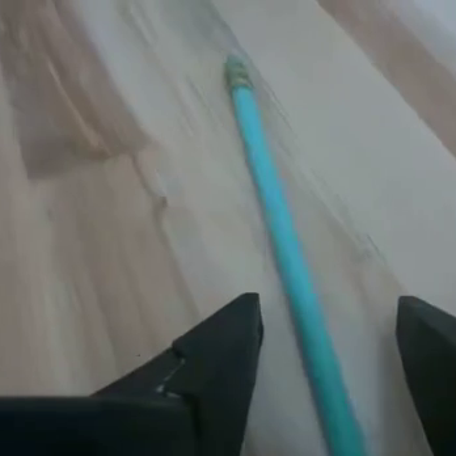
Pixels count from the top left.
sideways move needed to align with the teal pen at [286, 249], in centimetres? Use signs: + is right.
-1.1

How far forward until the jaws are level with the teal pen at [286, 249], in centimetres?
0.8

